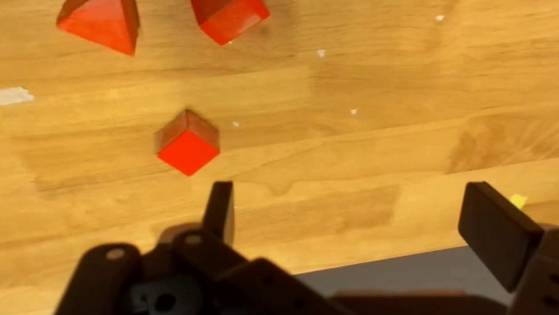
[request] Find the distance between the point at (297, 291) and the camera.
[reply] The camera is 8.7 cm from the point at (297, 291).
[request] Guess how far the red cube at (188, 146) is from the lens.
[reply] It's 33.9 cm away.
[request] Estimate how far from the lens the red wedge at (103, 14) is.
[reply] Close to 24.0 cm.
[request] quick check: the point at (134, 97) or the point at (285, 245) closer to cam?
[reply] The point at (134, 97) is nearer.
